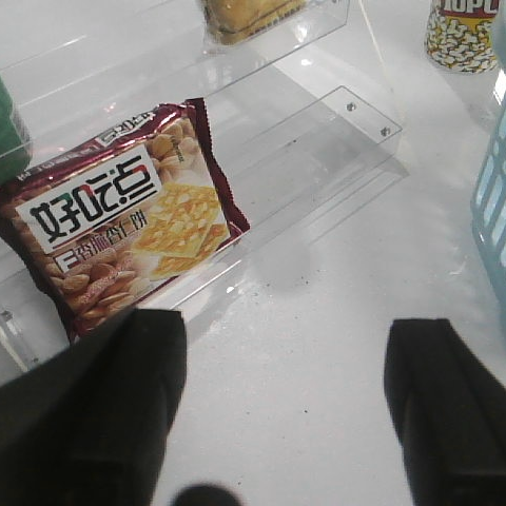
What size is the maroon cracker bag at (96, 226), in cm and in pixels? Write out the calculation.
Physical size ~ 13.3 cm
Edge pixels: (29, 267), (212, 157)
Size in the image = sqrt((212 - 29)**2 + (267 - 157)**2) = 214 px
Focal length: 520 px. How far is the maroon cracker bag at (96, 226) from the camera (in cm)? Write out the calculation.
Depth = focal length * physical size / size in the image = 520 * 13.3 / 214 = 32.3 cm
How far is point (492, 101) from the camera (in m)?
0.531
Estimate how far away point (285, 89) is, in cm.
54.0
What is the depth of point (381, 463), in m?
0.327
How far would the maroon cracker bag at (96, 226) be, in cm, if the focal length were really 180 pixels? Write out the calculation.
Depth = focal length * physical size / size in the image = 180 * 13.3 / 214 = 11.2 cm
